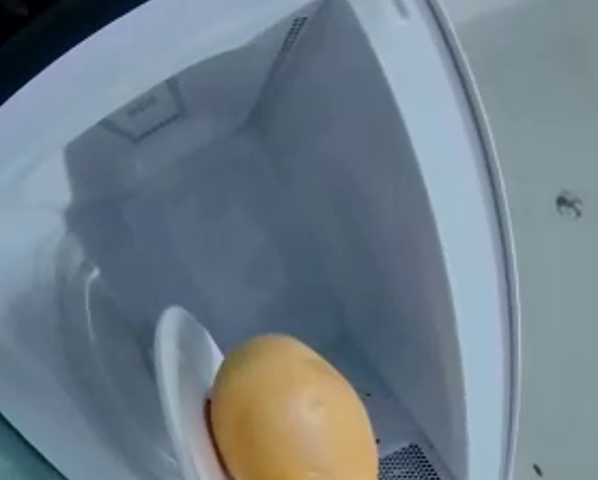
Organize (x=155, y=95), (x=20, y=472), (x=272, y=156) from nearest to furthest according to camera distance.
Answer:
(x=20, y=472) → (x=155, y=95) → (x=272, y=156)

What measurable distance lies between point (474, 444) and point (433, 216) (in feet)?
0.434

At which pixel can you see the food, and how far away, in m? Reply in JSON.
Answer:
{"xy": [289, 427], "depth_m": 0.097}

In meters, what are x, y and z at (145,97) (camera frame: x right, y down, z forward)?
(-0.092, -0.096, 0.199)

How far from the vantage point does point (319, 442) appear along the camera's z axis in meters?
0.098

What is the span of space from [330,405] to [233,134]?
312 millimetres

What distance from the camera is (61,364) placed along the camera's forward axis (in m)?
0.117

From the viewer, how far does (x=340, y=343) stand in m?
0.421

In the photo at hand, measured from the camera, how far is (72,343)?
13.1 centimetres

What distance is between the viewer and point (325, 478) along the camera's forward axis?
9.3cm

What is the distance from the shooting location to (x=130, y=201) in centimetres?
33.5

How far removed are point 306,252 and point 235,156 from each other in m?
0.137

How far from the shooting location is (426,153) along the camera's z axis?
0.120 m

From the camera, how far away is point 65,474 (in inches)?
4.28

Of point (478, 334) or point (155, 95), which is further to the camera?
point (155, 95)

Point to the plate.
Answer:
[188,392]

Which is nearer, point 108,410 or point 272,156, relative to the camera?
point 108,410

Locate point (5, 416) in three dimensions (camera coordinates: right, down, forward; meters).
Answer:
(-0.138, 0.074, 0.098)

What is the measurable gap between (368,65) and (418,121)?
2.5 cm
